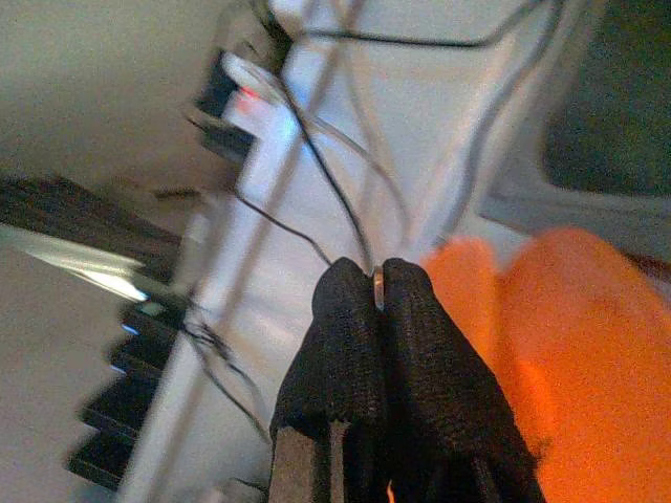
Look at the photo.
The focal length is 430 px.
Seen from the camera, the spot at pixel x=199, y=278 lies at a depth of 491 millimetres.
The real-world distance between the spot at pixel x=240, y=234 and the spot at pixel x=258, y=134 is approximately 130 millimetres.
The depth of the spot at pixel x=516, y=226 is 314 millimetres.
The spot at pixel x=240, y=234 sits 492 millimetres from the camera.
